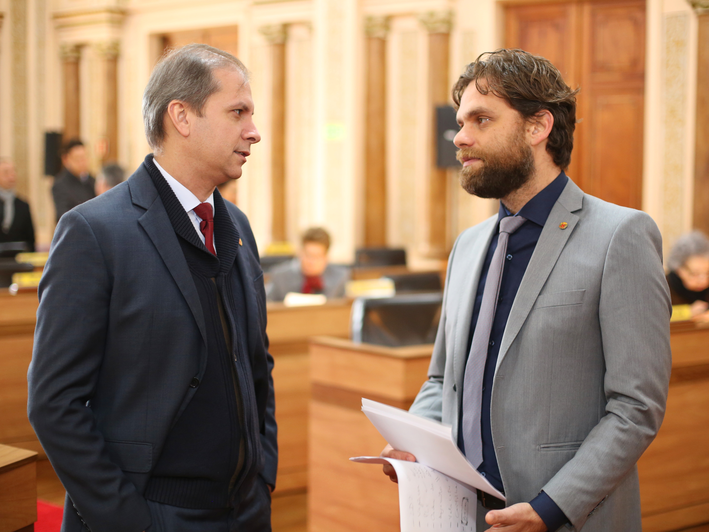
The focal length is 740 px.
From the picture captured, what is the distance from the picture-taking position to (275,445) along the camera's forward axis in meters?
1.64

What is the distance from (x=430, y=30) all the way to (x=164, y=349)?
285 inches

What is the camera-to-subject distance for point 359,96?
328 inches

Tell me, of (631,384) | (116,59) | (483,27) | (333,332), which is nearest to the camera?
(631,384)

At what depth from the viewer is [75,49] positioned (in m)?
10.9

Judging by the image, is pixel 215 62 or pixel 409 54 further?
pixel 409 54

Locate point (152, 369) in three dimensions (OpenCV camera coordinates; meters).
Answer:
(-0.36, 0.18, 1.32)

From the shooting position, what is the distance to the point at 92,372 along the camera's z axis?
1.29 metres

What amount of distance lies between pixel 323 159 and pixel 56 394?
7343 millimetres

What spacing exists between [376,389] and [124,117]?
8.93m

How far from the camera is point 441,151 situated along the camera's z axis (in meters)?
7.66

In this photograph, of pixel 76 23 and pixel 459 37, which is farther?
pixel 76 23

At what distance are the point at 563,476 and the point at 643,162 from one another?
6.59 m

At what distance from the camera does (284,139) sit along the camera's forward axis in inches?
356

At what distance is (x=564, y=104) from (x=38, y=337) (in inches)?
42.2

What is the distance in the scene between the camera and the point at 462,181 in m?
1.50

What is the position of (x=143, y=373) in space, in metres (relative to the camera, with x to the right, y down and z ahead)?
(-0.37, 0.19, 1.32)

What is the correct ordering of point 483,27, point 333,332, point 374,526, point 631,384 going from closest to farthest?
point 631,384 → point 374,526 → point 333,332 → point 483,27

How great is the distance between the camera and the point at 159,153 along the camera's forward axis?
4.73 feet

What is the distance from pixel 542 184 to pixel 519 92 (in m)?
0.19

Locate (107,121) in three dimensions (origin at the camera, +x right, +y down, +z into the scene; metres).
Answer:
(-3.51, -2.05, 10.64)

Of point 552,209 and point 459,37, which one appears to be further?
point 459,37

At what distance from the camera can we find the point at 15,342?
11.9ft
